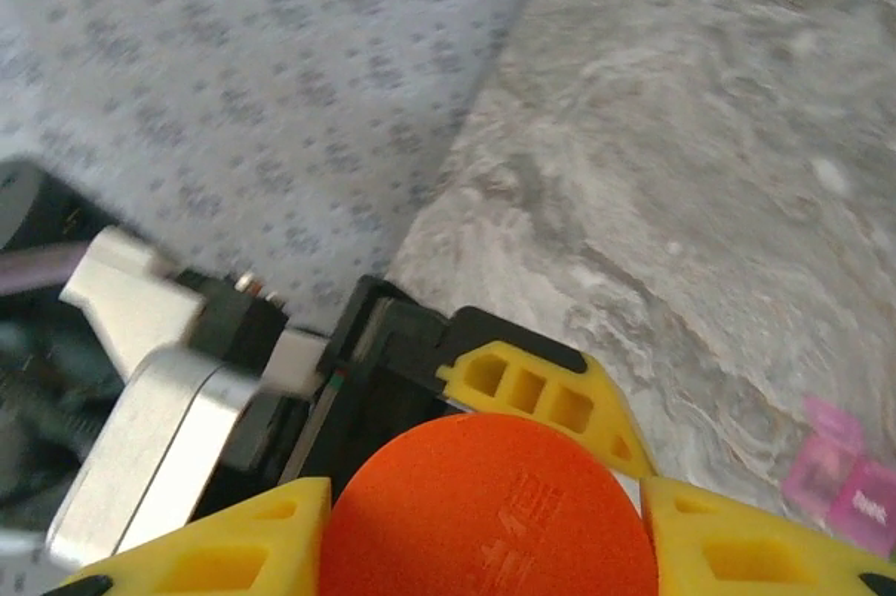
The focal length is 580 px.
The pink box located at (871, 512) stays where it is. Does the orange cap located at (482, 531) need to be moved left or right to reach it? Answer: Right
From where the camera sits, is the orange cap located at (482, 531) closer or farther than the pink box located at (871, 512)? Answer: Closer
